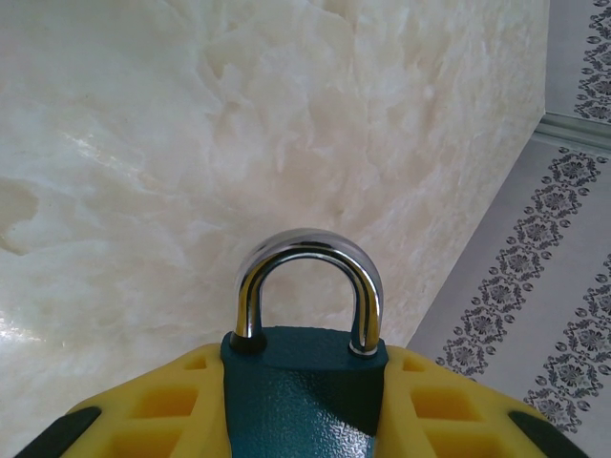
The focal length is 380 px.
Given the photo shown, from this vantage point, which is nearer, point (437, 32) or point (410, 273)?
point (437, 32)

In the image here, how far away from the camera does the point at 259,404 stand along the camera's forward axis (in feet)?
0.257

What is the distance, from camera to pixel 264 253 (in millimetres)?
80

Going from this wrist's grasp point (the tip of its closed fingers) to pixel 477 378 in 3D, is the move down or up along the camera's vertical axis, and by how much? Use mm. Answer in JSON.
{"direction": "down", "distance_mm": 201}

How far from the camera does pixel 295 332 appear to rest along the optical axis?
9.1 cm

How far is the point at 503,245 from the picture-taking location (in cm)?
64.1

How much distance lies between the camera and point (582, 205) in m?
0.600

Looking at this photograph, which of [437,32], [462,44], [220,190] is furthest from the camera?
[462,44]

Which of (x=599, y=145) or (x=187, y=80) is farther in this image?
(x=599, y=145)

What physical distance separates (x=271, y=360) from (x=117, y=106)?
12.2cm

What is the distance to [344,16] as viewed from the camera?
21.2 cm

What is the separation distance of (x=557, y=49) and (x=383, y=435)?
0.612m

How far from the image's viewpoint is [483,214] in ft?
1.967

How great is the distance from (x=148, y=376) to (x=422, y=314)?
1.877 feet

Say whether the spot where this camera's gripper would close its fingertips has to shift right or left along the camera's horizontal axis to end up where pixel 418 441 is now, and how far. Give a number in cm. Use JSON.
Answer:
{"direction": "right", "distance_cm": 1.7}

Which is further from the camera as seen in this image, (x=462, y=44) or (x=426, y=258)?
(x=426, y=258)

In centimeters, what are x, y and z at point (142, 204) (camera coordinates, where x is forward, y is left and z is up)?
(17.3, 7.2, 1.3)

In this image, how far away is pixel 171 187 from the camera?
0.591 feet

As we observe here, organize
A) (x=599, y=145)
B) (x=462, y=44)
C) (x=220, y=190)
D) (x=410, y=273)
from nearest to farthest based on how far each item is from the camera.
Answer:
(x=220, y=190) → (x=462, y=44) → (x=410, y=273) → (x=599, y=145)

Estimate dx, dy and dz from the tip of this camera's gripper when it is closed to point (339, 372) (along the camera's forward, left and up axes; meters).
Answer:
(-0.016, -0.008, 0.005)

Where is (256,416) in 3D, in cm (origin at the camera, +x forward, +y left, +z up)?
(7.9, 0.9, -3.9)

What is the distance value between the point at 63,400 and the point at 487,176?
54.3cm

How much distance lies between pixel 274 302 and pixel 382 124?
158 mm

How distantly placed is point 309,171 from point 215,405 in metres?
0.197

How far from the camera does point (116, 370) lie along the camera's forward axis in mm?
203

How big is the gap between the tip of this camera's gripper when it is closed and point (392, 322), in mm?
438

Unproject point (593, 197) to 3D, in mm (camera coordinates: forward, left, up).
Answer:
(596, -472, 56)
